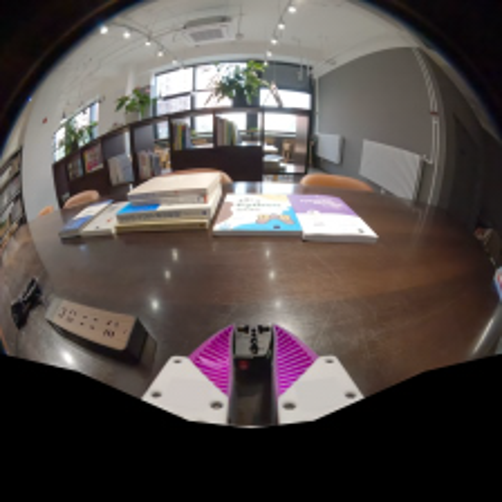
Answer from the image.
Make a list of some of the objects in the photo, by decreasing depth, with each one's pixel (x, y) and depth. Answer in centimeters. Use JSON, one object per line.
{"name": "white radiator", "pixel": [328, 146], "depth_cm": 433.1}
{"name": "white radiator", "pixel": [397, 171], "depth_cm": 205.3}
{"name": "dark wooden bookshelf", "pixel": [240, 164], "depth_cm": 147.7}
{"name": "orange chair", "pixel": [344, 182], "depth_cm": 85.0}
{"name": "thick book", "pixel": [238, 214], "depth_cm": 49.0}
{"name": "thick book", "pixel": [321, 218], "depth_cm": 47.3}
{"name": "thick book", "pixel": [104, 222], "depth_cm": 47.0}
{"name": "thick book", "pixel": [157, 189], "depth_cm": 44.6}
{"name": "thick book", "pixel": [178, 225], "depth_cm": 43.7}
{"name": "thick book", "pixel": [131, 211], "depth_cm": 42.9}

